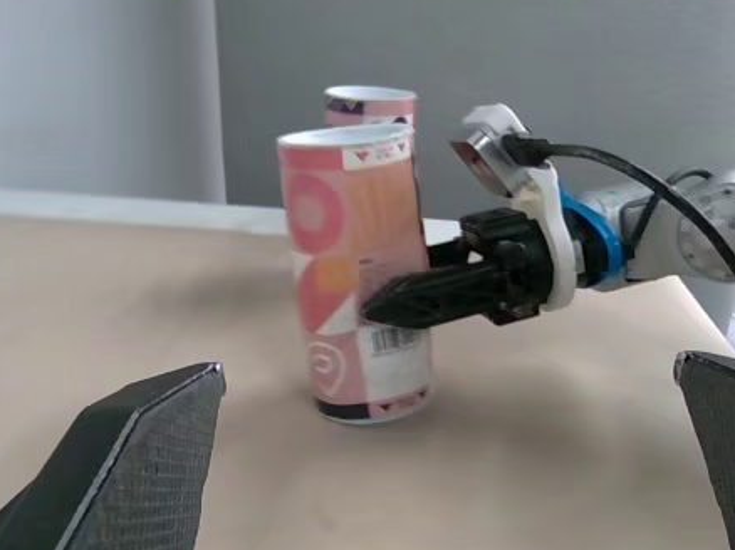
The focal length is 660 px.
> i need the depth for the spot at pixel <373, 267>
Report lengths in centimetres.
The spot at pixel <373, 267> sits about 34.1 cm away.
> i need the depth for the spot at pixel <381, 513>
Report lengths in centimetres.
The spot at pixel <381, 513> sits about 29.1 cm away.
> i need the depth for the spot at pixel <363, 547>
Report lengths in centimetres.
The spot at pixel <363, 547> sits about 27.3 cm away.
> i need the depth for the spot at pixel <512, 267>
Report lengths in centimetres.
The spot at pixel <512, 267> sits about 34.8 cm away.
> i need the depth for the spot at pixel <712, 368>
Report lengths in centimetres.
The spot at pixel <712, 368> sits about 8.9 cm away.
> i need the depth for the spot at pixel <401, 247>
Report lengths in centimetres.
The spot at pixel <401, 247> sits about 34.6 cm away.
